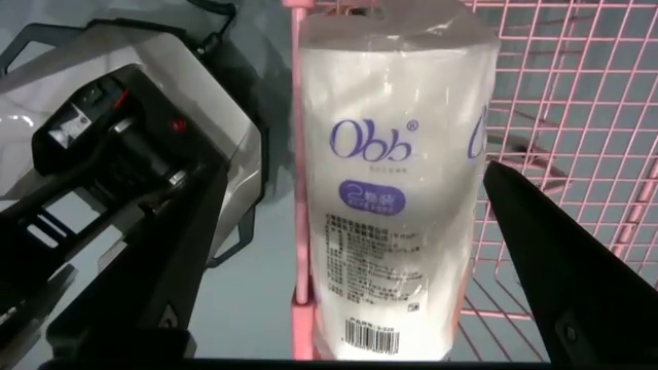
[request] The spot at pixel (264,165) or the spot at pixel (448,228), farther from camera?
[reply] the spot at pixel (264,165)
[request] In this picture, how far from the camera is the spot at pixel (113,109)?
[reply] roughly 26.6 inches
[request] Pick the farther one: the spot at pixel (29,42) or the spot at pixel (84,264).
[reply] the spot at pixel (84,264)
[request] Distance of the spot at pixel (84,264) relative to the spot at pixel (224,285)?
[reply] roughly 15.3 inches
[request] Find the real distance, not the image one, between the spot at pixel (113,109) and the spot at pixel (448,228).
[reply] roughly 29.3 inches
